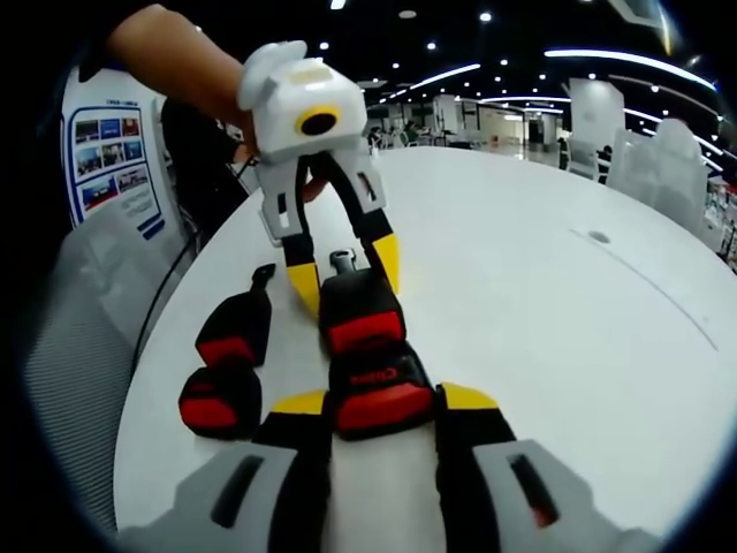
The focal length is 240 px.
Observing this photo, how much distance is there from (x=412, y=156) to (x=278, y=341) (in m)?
1.086

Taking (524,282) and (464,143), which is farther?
(464,143)

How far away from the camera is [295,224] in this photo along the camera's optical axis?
0.163 metres

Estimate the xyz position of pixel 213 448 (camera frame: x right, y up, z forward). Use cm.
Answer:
(-10.2, -10.3, 9.7)

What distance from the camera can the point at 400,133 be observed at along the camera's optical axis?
5086 millimetres

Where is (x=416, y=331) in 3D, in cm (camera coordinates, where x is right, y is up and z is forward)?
(2.7, -3.5, 16.8)

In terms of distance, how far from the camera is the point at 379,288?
0.164 m

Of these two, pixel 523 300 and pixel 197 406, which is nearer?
pixel 197 406

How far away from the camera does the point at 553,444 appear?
8.1cm

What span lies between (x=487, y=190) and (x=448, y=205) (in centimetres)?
14.5

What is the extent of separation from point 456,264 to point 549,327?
0.112 metres

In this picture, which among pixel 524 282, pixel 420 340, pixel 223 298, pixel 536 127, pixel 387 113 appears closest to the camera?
pixel 420 340

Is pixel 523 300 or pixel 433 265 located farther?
pixel 433 265

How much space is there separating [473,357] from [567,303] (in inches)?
4.26

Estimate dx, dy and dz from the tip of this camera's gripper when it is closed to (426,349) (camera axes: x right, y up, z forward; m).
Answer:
(0.028, 0.017, 0.028)

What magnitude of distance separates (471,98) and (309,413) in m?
6.989

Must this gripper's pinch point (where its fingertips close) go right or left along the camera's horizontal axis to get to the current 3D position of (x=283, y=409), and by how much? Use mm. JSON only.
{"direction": "left", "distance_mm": 41}

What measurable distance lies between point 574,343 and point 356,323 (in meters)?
0.157

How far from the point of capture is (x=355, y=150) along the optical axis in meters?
0.167

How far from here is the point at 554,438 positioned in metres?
0.083

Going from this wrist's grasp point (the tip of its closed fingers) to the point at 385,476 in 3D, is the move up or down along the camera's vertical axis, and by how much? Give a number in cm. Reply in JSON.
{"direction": "down", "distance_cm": 3.2}

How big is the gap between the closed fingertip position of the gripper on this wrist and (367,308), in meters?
0.051

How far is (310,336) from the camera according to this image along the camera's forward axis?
175 millimetres

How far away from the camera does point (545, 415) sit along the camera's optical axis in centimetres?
9.7

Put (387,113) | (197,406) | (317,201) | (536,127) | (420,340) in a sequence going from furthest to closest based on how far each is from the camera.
1. (387,113)
2. (536,127)
3. (317,201)
4. (420,340)
5. (197,406)

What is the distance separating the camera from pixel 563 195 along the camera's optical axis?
420 millimetres

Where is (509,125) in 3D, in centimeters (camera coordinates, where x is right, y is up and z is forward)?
(330.8, 393.0, 448.3)
